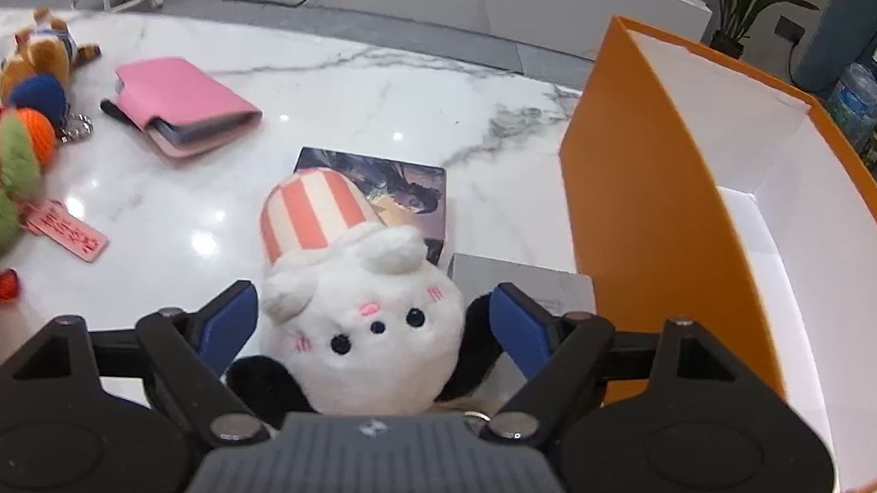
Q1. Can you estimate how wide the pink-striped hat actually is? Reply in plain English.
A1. That'd be about 0.046 m.

